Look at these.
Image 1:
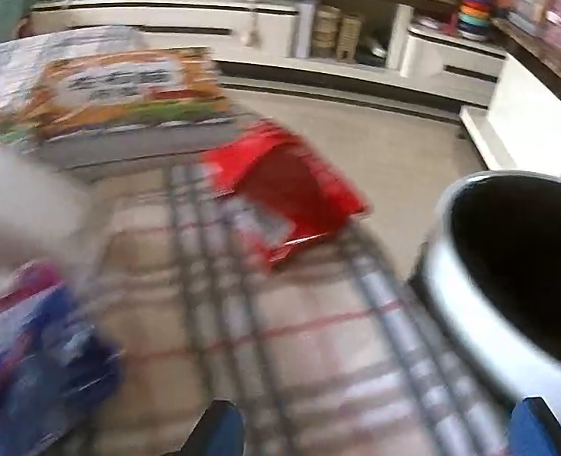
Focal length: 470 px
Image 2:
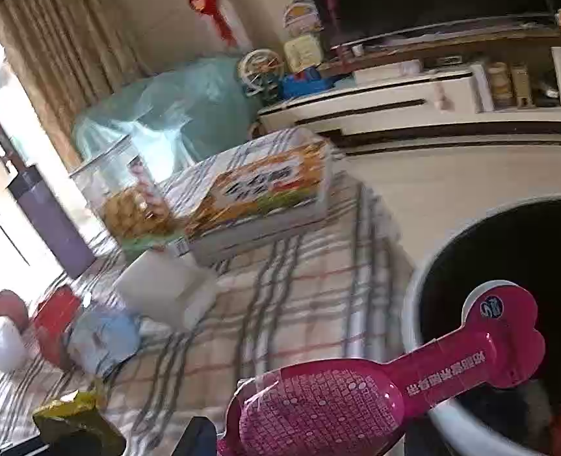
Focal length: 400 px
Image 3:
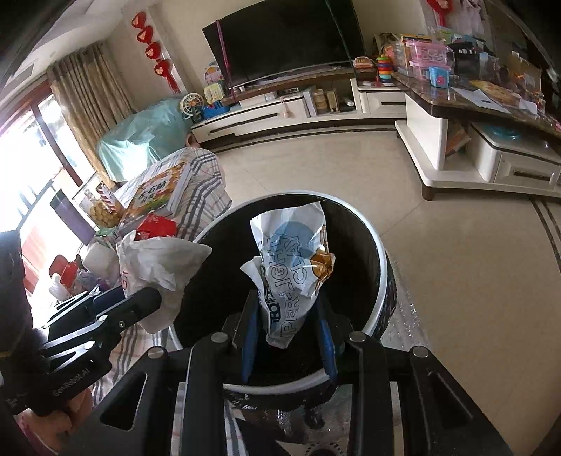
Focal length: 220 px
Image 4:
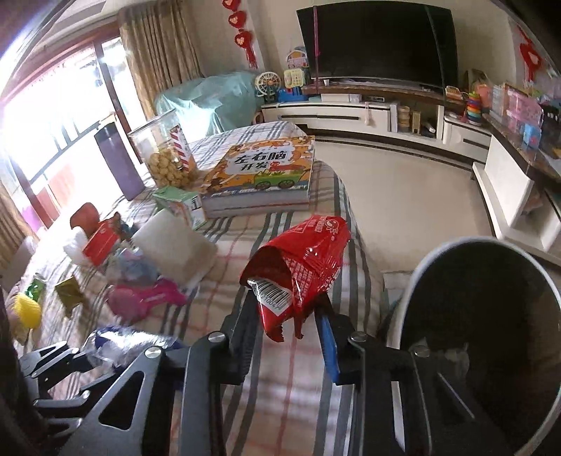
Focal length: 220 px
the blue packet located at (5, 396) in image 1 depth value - 11.7 centimeters
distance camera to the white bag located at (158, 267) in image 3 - 13.0 centimeters
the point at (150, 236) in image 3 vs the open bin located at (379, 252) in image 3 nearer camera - the open bin located at (379, 252) in image 3
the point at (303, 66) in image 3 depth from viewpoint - 124.4 centimeters
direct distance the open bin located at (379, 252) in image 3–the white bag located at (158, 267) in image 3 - 16.0 centimeters
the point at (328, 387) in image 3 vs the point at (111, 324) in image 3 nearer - the point at (111, 324) in image 3
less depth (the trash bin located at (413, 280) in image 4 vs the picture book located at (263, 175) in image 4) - the trash bin
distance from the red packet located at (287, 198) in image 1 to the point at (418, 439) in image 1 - 11.6 centimeters
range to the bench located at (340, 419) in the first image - 15.5 centimeters
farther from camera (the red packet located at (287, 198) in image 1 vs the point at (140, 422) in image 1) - the red packet located at (287, 198) in image 1
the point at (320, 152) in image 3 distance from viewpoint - 131.0 centimeters
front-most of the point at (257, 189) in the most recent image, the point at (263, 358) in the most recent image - the point at (263, 358) in the most recent image
